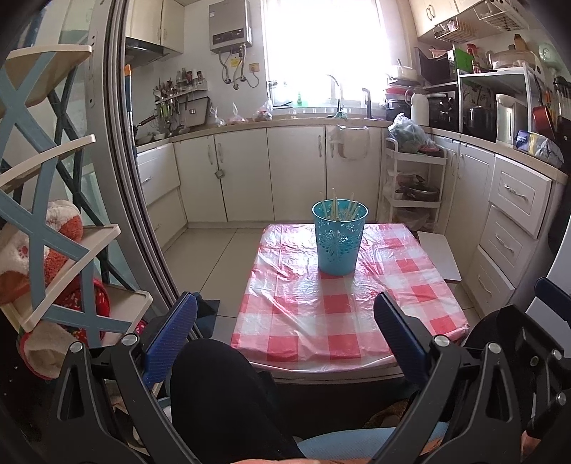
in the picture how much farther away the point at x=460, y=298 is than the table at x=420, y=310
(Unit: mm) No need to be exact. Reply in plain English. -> The point at x=460, y=298 is farther by 454 mm.
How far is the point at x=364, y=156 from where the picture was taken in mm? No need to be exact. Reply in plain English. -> Its depth is about 1286 mm.
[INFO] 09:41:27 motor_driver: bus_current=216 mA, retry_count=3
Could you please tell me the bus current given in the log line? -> The bus current in the log line is 216 mA.
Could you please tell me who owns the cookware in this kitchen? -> I'm sorry, but the photo can't tell me who owns it.
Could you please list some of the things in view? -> Cabinets, a table, a faucet, shelves, a window and plastic bags.
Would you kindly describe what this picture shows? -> It shows a kitchen with white cabinets along the walls, a bright window, and a table with a pink and white checked cover in the middle, with black gripper parts in the foreground.
